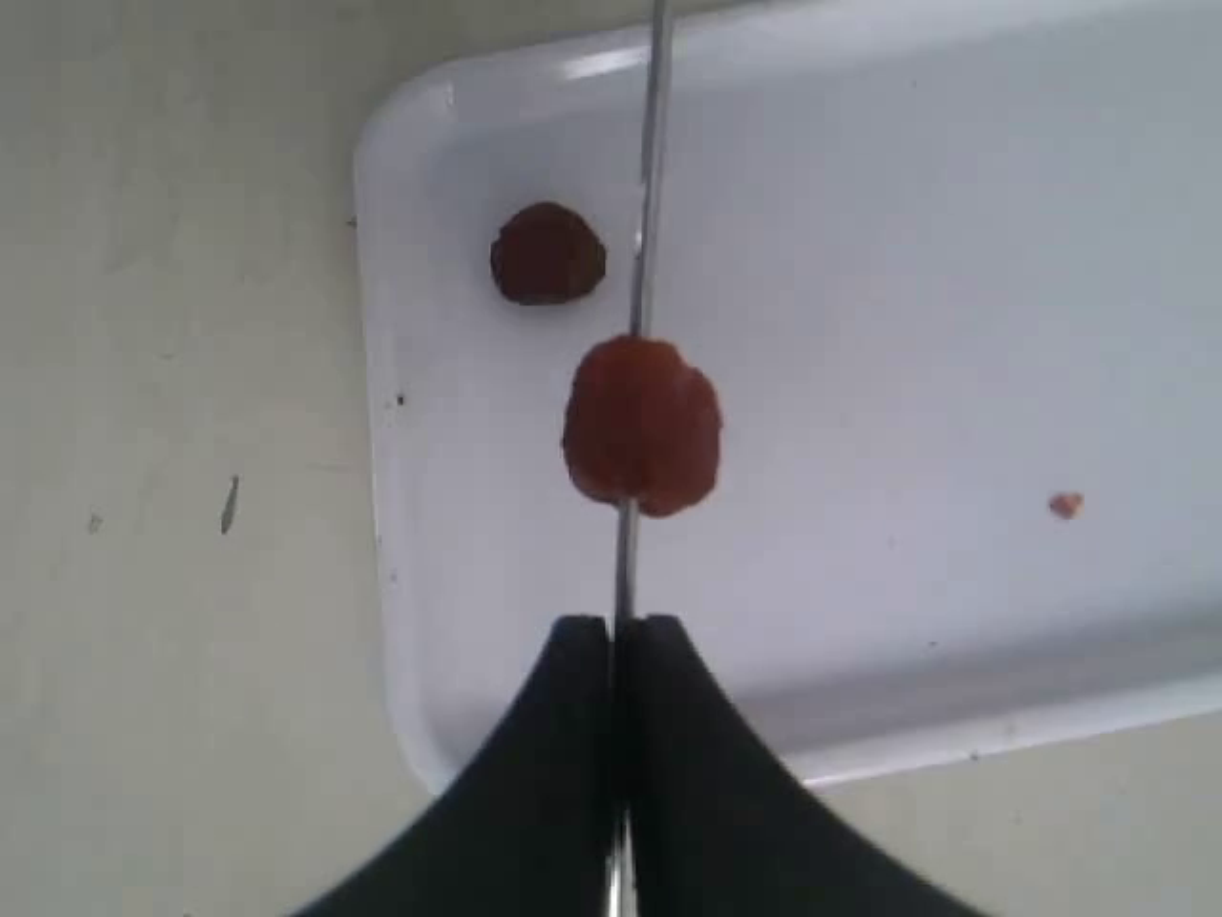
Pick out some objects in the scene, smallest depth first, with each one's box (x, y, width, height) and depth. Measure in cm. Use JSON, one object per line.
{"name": "brown meatball", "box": [563, 336, 159, 182], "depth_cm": 10.7}
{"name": "small red crumb", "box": [1048, 493, 37, 29], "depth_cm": 20.2}
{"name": "brown meatball", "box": [491, 203, 116, 103], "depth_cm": 22.1}
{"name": "white tray", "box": [357, 0, 865, 789], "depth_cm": 22.7}

